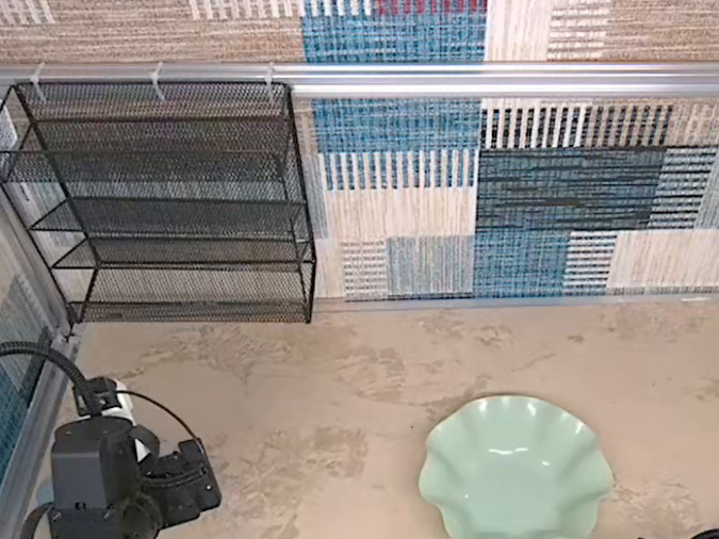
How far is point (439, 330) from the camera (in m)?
1.201
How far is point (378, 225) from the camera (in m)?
1.165
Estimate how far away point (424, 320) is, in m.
1.218
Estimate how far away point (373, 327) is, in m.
1.222
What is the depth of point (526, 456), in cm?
103.7
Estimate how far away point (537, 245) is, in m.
1.204
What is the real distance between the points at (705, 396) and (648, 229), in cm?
26.0
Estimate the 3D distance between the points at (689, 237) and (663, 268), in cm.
6.5
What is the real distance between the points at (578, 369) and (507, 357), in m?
0.104
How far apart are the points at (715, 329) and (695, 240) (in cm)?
13.7
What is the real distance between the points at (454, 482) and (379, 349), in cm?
26.1
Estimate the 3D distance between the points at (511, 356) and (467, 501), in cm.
26.5
